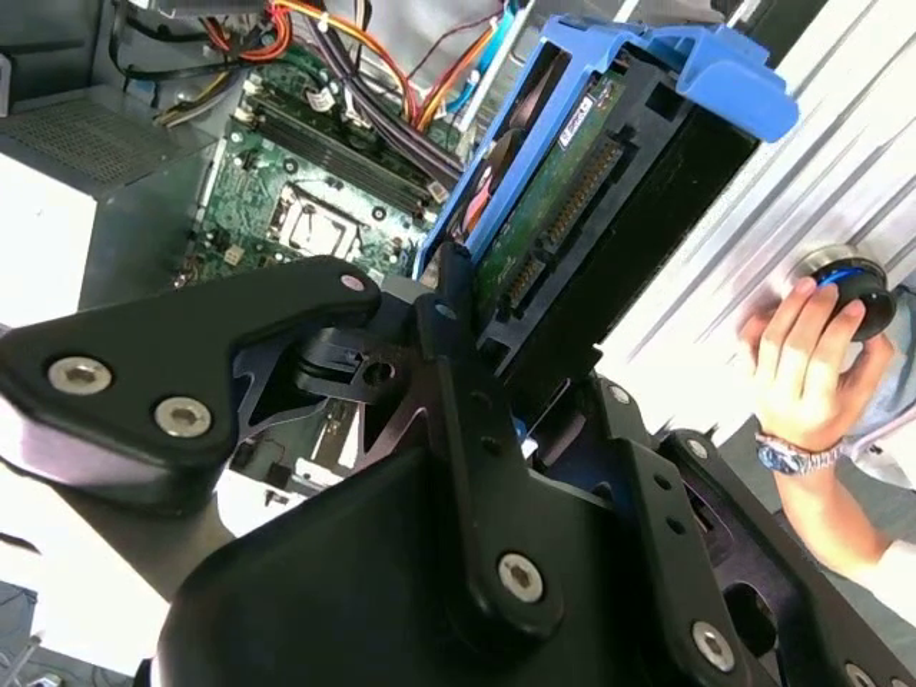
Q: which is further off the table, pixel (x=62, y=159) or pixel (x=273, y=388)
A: pixel (x=273, y=388)
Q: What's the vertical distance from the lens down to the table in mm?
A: 437
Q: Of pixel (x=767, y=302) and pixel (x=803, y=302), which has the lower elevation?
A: pixel (x=767, y=302)
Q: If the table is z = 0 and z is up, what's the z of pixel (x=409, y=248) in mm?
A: 16
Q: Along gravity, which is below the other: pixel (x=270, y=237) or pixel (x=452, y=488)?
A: pixel (x=270, y=237)
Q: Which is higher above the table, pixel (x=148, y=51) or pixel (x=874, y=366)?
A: pixel (x=874, y=366)
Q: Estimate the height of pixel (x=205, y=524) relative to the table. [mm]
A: 392
